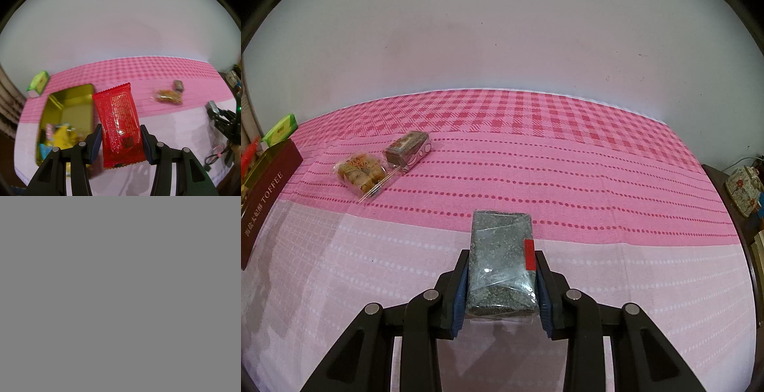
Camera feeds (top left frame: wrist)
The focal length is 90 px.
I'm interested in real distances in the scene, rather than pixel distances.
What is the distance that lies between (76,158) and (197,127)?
27.5 cm

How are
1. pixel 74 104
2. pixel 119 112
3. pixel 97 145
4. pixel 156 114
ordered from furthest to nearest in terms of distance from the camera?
pixel 74 104
pixel 156 114
pixel 119 112
pixel 97 145

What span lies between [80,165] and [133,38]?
1.410ft

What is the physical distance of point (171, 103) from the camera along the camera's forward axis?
235 millimetres

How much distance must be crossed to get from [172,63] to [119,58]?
24.6 cm

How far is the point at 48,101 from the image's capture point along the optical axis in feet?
0.753

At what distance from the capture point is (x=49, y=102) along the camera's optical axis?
9.34 inches

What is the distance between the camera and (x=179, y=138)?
177mm

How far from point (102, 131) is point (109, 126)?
1.0 cm

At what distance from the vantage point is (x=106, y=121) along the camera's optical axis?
107mm

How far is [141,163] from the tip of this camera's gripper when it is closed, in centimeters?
10.7

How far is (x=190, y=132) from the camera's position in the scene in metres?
0.179

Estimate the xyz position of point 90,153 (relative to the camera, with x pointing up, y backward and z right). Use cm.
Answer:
(-4.3, -6.6, -2.5)

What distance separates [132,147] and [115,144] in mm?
19

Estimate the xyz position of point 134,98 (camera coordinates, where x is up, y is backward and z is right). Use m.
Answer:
(0.009, -0.256, 0.038)

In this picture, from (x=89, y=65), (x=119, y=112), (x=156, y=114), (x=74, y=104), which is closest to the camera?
(x=119, y=112)

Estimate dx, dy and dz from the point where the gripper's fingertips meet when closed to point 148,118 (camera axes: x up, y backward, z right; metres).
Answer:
(-0.006, -0.087, 0.068)

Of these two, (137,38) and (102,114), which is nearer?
(102,114)

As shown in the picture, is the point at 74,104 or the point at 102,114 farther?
the point at 74,104

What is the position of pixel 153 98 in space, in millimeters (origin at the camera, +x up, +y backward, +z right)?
(11, -251, 93)

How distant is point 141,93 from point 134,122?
0.173 meters

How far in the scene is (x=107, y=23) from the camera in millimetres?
264

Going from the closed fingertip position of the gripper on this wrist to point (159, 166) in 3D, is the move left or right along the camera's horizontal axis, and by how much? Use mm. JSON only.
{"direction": "right", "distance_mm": 27}

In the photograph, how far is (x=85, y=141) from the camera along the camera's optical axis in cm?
7.9

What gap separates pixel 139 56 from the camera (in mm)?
392

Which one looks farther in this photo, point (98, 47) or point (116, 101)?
point (98, 47)

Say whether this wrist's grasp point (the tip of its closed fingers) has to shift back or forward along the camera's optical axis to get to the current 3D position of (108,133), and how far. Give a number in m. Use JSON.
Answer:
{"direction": "back", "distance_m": 0.029}
